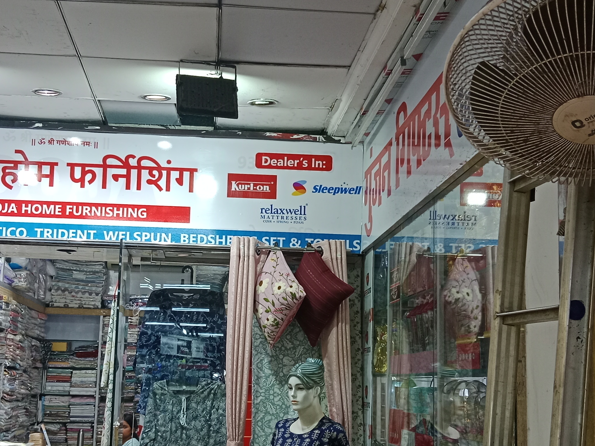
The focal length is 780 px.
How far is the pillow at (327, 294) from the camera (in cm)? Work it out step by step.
Opposite edges: (352, 286), (310, 345)
True span ≈ 38.5 cm
Span in the image = sqrt((352 - 310)^2 + (345 - 286)^2) = 72 px
Depth = focal length * true span / span in the image = 780 * 38.5 / 72 = 417.1 cm
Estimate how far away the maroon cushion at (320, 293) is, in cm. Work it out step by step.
Opposite edges: (352, 286), (311, 345)
True span ≈ 38.5 cm
Span in the image = sqrt((352 - 311)^2 + (345 - 286)^2) = 72 px
Depth = focal length * true span / span in the image = 780 * 38.5 / 72 = 417.1 cm
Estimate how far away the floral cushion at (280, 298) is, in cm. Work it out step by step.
Opposite edges: (279, 251), (269, 346)
True span ≈ 50.9 cm
Span in the image = sqrt((279 - 269)^2 + (346 - 251)^2) = 96 px
Depth = focal length * true span / span in the image = 780 * 50.9 / 96 = 413.6 cm
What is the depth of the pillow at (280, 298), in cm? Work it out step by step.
Opposite edges: (279, 251), (269, 346)
True span ≈ 50.9 cm
Span in the image = sqrt((279 - 269)^2 + (346 - 251)^2) = 96 px
Depth = focal length * true span / span in the image = 780 * 50.9 / 96 = 413.6 cm
